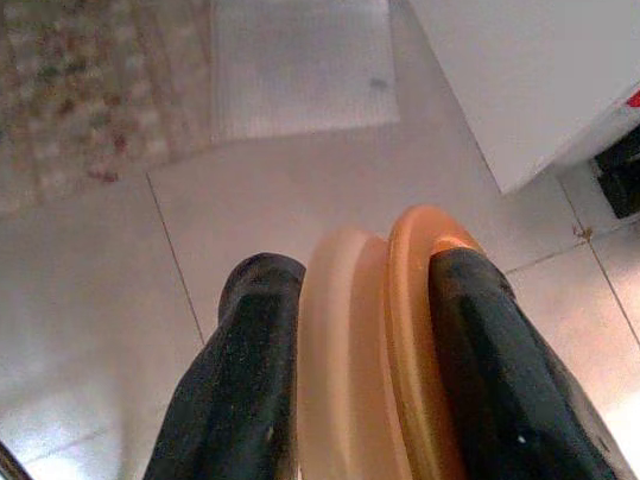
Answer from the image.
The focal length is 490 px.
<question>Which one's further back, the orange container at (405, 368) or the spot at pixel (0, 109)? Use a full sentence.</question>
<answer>Of the orange container at (405, 368) and the spot at pixel (0, 109), the more distant from the viewpoint is the spot at pixel (0, 109).</answer>
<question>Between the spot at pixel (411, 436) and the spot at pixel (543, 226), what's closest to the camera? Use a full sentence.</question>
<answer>The nearer to the camera, of the spot at pixel (411, 436) and the spot at pixel (543, 226), is the spot at pixel (411, 436).</answer>
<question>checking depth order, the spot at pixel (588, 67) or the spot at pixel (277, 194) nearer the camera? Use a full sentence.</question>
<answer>Between the spot at pixel (588, 67) and the spot at pixel (277, 194), the one more in the foreground is the spot at pixel (588, 67).</answer>
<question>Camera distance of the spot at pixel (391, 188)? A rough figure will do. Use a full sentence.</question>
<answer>The distance from the camera to the spot at pixel (391, 188) comes out to 29 inches.</answer>
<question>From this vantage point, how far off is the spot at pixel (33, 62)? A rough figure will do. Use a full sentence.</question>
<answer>The spot at pixel (33, 62) sits 32 inches from the camera.</answer>
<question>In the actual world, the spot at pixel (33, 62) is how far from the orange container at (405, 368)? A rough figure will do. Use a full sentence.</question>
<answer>The distance separating the spot at pixel (33, 62) and the orange container at (405, 368) is roughly 37 inches.</answer>
